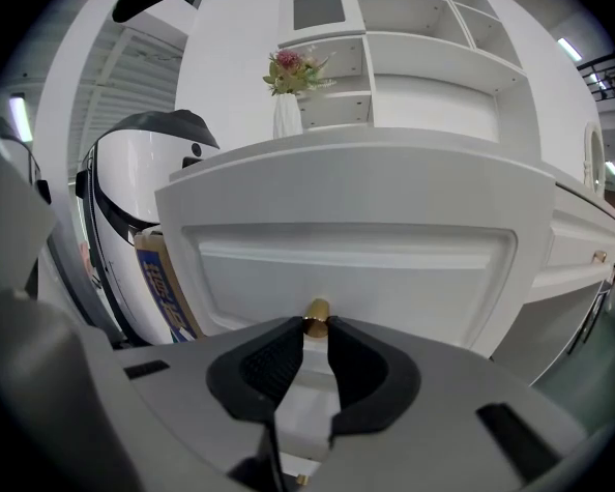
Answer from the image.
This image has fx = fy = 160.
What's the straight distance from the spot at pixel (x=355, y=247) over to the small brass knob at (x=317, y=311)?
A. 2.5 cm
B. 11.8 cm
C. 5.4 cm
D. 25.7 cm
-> C
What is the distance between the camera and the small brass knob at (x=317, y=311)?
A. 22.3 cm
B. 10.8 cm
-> B
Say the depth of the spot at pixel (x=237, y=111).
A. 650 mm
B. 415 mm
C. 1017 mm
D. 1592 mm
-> A
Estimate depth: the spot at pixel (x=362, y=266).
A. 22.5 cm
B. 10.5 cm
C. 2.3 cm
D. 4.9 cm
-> B
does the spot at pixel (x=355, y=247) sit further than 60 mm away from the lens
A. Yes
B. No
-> A
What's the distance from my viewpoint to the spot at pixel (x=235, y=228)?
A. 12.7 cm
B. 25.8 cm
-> A
